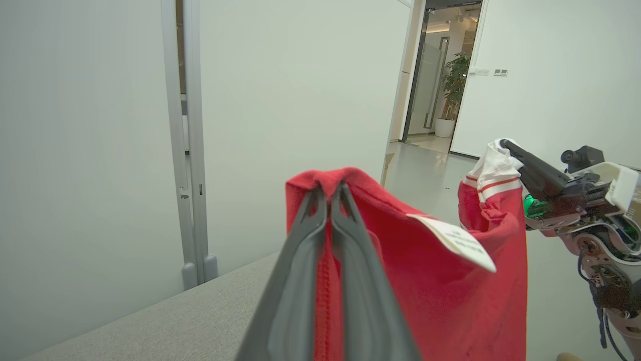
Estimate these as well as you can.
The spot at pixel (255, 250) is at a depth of 96.2 centimeters.
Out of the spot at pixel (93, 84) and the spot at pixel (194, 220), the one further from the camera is the spot at pixel (194, 220).
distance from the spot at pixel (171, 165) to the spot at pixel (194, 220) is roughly 19.4 centimeters
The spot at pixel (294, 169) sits 97.8 centimeters from the camera.
